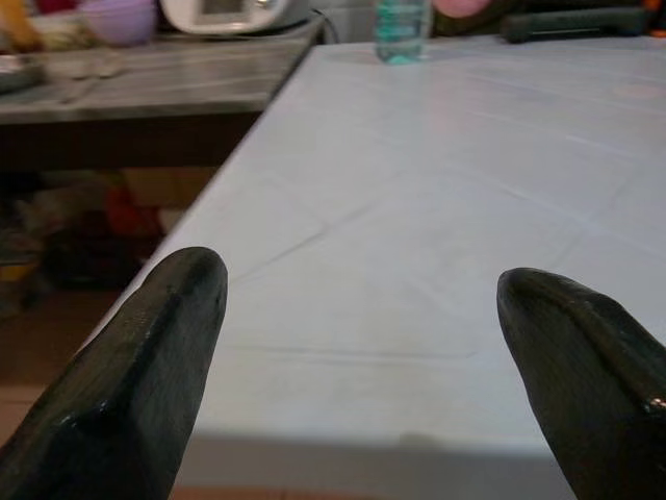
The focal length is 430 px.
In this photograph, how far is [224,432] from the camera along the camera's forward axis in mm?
149

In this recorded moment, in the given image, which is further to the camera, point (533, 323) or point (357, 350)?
point (357, 350)

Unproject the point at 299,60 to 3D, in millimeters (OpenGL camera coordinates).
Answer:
(-60, 300, -676)

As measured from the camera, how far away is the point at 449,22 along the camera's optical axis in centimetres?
72.1

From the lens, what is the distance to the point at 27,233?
1.134 metres

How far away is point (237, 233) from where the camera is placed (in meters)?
0.255

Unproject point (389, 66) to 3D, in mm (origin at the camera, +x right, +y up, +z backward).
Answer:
(74, 254, -587)

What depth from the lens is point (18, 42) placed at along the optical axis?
0.865 metres

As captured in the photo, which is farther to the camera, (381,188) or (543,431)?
(381,188)

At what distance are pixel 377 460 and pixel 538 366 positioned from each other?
8.1cm

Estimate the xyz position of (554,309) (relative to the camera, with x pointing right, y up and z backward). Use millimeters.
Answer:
(40, -11, -78)

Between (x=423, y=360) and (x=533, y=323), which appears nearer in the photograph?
(x=533, y=323)

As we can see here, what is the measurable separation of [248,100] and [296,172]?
222 millimetres

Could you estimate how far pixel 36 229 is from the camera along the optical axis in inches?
44.75

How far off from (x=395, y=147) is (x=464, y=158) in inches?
2.24

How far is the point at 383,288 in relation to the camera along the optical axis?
20.4 cm

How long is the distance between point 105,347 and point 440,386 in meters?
0.124

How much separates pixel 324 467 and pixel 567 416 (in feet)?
0.318

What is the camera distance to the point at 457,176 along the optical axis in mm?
295

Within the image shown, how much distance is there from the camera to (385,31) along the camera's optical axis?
576mm

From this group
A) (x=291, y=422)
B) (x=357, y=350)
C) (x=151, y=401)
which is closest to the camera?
(x=151, y=401)

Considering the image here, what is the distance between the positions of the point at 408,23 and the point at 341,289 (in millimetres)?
497

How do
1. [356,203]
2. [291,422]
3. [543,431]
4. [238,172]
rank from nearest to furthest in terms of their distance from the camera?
[543,431]
[291,422]
[356,203]
[238,172]
